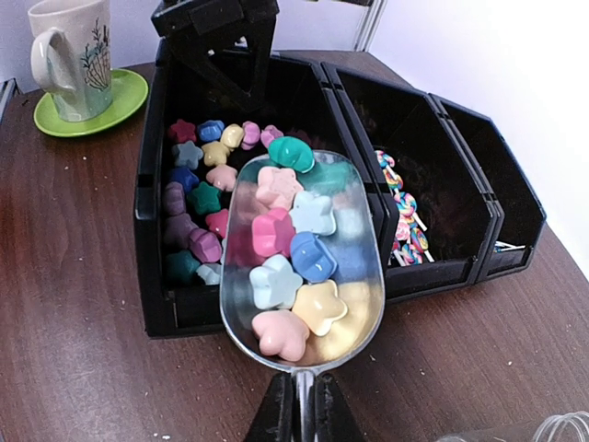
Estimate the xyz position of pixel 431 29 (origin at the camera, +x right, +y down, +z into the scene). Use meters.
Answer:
(0.265, -0.381, 0.511)

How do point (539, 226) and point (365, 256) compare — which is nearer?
point (365, 256)

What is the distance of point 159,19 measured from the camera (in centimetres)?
12.8

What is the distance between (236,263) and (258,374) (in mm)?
127

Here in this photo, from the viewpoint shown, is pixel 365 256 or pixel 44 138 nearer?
pixel 365 256

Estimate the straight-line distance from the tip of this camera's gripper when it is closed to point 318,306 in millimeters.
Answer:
29

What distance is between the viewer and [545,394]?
0.741 feet

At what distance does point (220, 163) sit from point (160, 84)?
78 millimetres

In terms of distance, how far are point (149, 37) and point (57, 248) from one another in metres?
0.38

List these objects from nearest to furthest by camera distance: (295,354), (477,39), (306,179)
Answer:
(295,354), (306,179), (477,39)

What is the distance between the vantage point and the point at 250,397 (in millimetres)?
188

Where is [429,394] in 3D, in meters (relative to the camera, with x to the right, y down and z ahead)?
(0.106, 0.144, 0.213)

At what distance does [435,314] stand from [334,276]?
0.19 meters

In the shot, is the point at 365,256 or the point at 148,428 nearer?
the point at 365,256

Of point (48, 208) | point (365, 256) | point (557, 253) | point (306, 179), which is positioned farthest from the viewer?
point (557, 253)

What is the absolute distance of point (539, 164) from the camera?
416 millimetres

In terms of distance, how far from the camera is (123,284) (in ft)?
0.69

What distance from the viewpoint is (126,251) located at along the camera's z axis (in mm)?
228

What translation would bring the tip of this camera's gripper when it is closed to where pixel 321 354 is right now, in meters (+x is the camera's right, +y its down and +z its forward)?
(0.006, -0.009, 0.005)

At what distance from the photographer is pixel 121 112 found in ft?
1.04

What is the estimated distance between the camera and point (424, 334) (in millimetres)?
246

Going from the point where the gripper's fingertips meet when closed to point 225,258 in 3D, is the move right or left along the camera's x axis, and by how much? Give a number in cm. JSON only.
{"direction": "left", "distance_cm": 2.8}

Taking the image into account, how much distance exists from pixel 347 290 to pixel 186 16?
15.5 cm

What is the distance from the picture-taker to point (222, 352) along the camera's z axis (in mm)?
202

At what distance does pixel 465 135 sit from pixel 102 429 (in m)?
0.44

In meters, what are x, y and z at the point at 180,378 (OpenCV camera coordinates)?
(-0.081, 0.109, 0.183)

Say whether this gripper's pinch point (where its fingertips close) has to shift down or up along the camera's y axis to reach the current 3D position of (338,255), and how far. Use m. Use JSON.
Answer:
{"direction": "up", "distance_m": 0.040}
